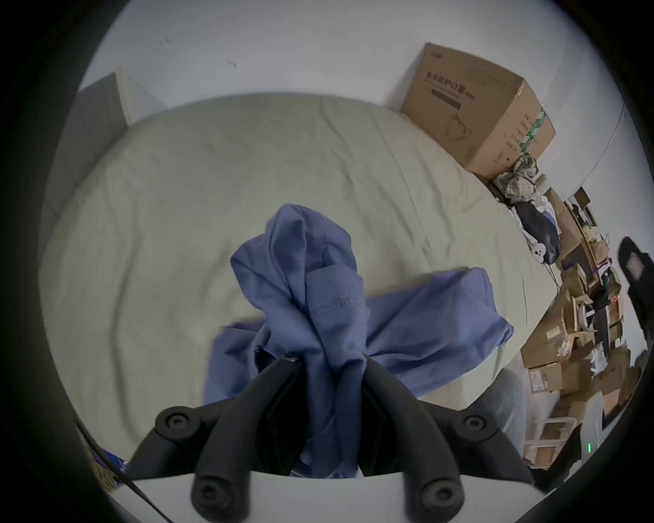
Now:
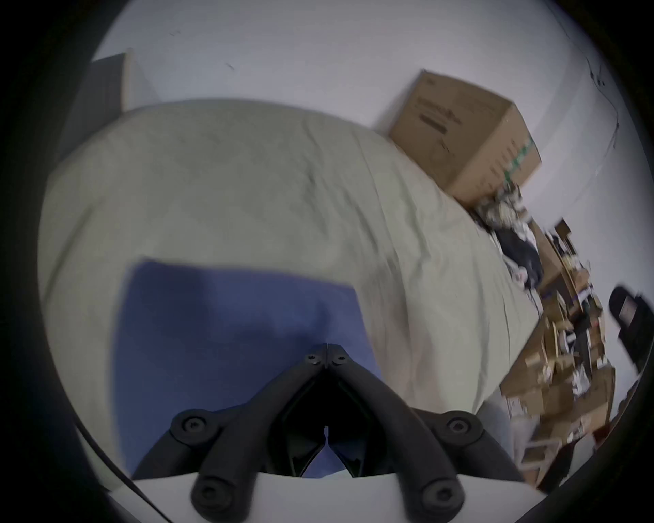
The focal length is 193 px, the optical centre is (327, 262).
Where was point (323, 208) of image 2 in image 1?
[363, 207]
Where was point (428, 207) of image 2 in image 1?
[451, 189]
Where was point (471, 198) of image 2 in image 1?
[490, 172]
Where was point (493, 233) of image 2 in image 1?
[512, 207]
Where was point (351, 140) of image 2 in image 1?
[370, 125]
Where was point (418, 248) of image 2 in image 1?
[446, 234]
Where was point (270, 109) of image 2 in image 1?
[283, 100]
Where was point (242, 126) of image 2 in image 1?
[263, 125]
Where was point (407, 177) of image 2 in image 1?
[429, 159]
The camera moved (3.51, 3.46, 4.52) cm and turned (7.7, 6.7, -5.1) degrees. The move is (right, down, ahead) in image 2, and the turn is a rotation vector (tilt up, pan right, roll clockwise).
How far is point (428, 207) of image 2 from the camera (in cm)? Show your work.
Same point in image 1: (451, 189)
Lens distortion: too large to triangulate
Estimated depth ≈ 44.4 cm
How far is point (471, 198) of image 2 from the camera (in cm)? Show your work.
Same point in image 1: (490, 172)
Lens distortion: too large to triangulate
Estimated depth ≈ 66.9 cm
